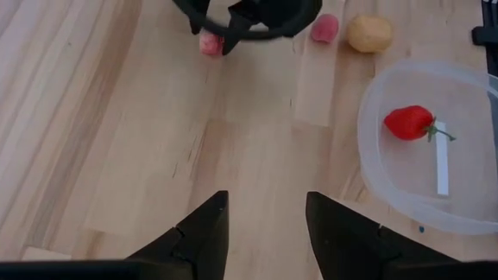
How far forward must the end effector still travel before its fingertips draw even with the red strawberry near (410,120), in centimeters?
18.9 centimeters
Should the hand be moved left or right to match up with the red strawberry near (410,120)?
Right
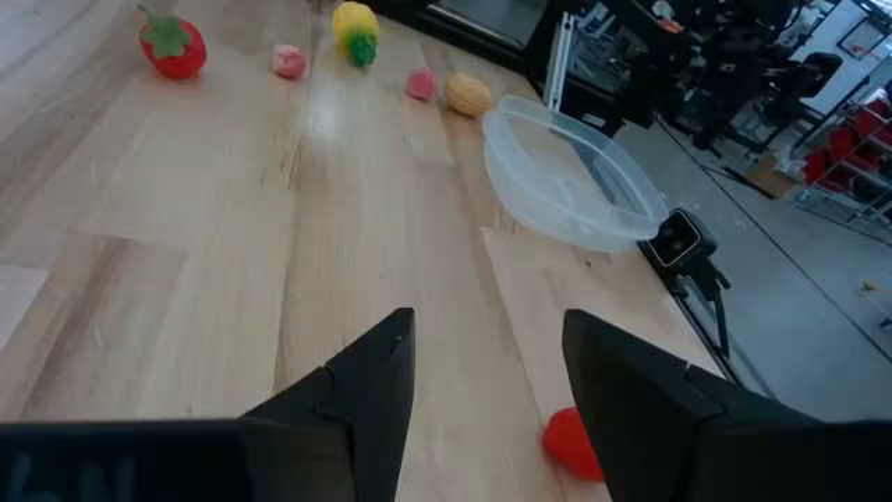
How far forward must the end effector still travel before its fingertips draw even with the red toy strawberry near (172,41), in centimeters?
23.3 centimeters
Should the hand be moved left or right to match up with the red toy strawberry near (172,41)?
Left
